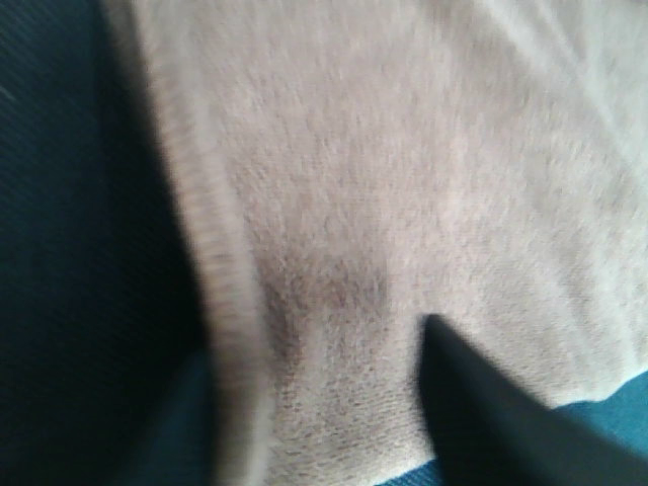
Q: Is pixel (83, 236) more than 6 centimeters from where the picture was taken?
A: Yep
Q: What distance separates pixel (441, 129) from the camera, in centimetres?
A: About 15.1 centimeters from the camera.
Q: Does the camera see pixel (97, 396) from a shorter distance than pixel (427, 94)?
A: Yep
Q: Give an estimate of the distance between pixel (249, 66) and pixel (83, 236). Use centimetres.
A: Around 5.3 centimeters.
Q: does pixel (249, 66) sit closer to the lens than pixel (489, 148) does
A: Yep
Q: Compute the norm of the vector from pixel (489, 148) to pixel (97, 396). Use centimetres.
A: It comes to 13.1 centimeters.
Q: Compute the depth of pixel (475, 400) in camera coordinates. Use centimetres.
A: Looks like 8.4 centimeters.
